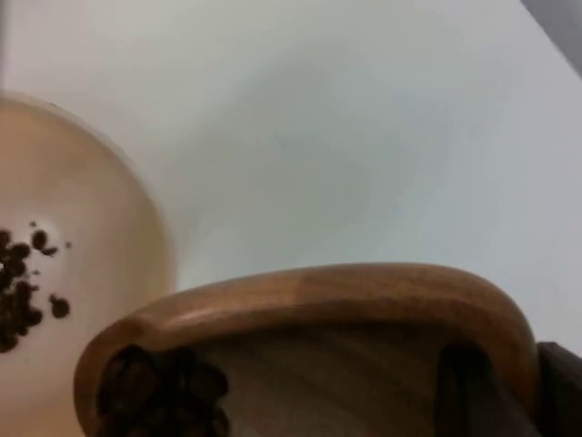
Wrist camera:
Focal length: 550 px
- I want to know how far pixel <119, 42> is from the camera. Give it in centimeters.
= 34.3
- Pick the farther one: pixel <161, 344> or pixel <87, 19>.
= pixel <87, 19>
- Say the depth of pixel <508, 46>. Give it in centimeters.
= 42.7
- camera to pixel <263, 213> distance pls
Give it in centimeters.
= 35.8
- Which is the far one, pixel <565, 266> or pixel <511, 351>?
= pixel <565, 266>
